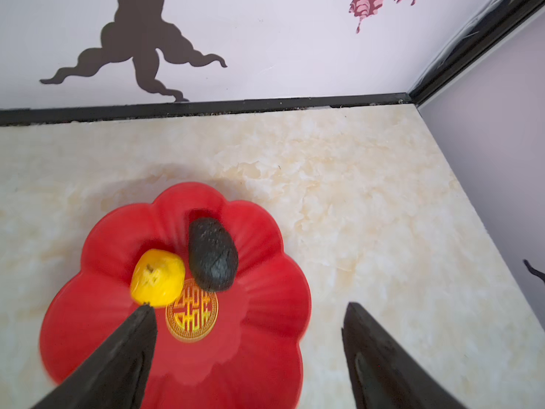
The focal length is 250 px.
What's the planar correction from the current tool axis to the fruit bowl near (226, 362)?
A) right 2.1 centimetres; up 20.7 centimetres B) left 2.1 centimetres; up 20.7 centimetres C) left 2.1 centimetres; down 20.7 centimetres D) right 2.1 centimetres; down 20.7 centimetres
C) left 2.1 centimetres; down 20.7 centimetres
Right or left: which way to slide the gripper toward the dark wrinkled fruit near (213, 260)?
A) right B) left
B) left
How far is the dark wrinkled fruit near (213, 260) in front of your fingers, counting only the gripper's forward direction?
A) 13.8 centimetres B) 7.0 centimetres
A) 13.8 centimetres
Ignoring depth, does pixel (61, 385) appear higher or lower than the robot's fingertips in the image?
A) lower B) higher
A) lower
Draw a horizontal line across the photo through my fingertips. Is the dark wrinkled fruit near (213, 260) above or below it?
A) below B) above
B) above
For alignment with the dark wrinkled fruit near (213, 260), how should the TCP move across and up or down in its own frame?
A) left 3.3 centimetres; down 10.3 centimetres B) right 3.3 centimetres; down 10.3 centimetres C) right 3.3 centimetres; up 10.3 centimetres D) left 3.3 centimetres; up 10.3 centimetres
A) left 3.3 centimetres; down 10.3 centimetres
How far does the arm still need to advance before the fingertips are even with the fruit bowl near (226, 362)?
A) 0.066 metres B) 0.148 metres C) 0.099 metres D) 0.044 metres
C) 0.099 metres
